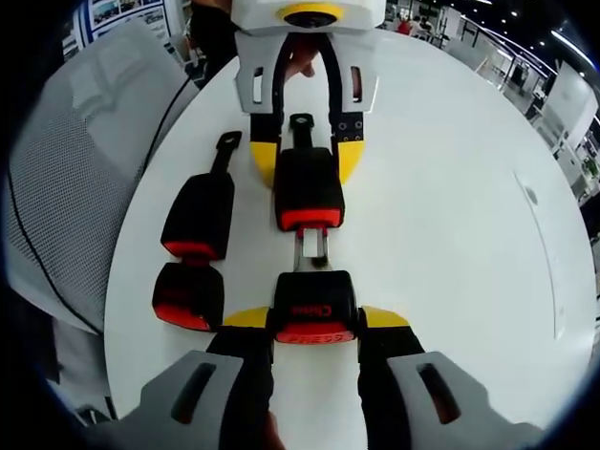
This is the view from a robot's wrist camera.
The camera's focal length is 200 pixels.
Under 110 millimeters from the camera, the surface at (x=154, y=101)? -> No
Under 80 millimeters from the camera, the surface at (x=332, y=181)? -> No
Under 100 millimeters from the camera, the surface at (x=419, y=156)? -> No
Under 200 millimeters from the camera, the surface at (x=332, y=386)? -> Yes
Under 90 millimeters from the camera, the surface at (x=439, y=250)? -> No
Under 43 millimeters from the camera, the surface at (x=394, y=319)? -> No
